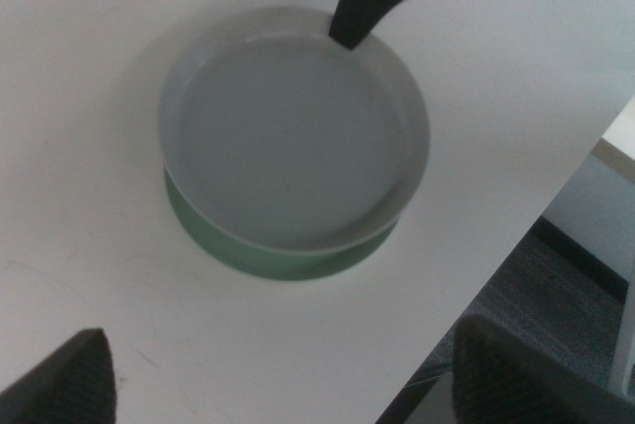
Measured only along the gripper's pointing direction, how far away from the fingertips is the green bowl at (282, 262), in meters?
0.255 meters
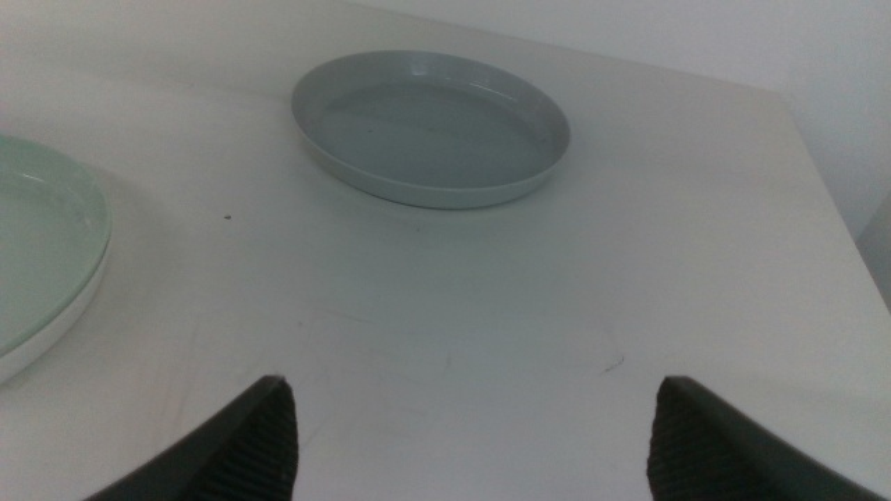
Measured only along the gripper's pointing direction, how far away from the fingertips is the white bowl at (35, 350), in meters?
0.119 meters
